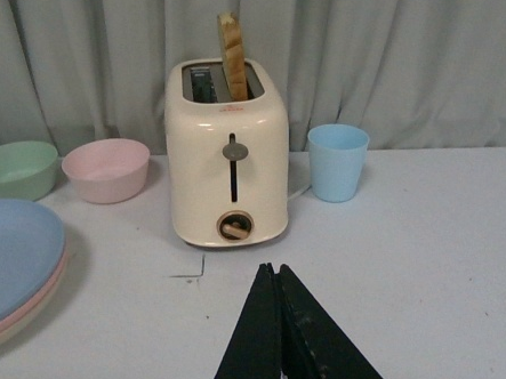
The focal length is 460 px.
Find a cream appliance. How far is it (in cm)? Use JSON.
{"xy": [226, 143], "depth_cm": 43.8}
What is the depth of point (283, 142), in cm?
46.2
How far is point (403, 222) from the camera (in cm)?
54.8
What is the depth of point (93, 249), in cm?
51.7
